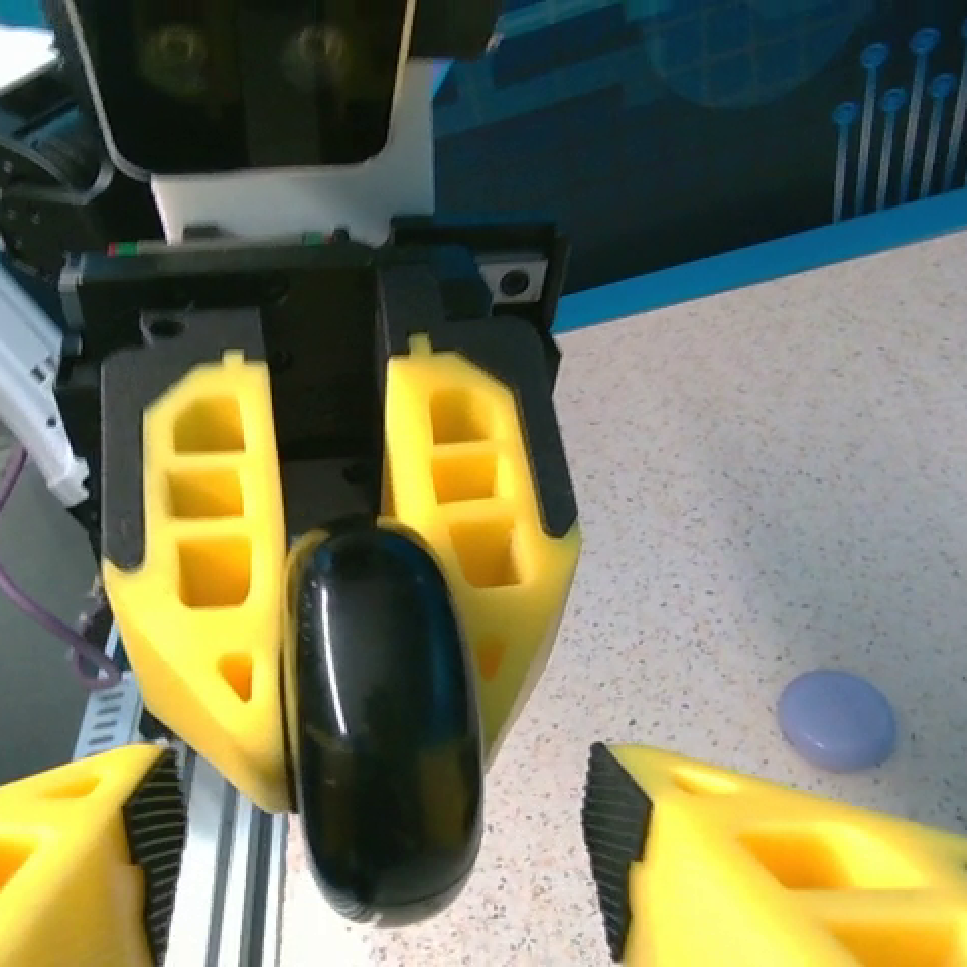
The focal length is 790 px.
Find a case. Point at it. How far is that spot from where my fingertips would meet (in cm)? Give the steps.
Where the fingertips would meet: pixel (383, 784), depth ≈ 9.3 cm
Case: pixel (381, 746), depth ≈ 7.8 cm
Forward = object depth - fingertip depth = 7.8 - 9.3 = -1.5 cm
Right of the fingertips ≈ 0.0 cm
Down from the fingertips ≈ -0.9 cm
Straight-line distance = sqrt(forward^2 + right^2 + down^2) = sqrt((-1.5)^2 + 0.0^2 + (-0.9)^2) = 1.7 cm
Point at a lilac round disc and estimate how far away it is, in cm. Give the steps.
Pixel: (837, 720)
Opposite edges: (837, 669), (837, 772)
Apparent size = 772 - 669 = 103 px
Physical size ≈ 4.9 cm
Depth = focal length * physical size / apparent size = 790 * 4.9 / 103 = 37.6 cm
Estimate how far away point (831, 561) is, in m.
0.451
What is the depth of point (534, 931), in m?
0.355
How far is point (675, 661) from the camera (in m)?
0.432
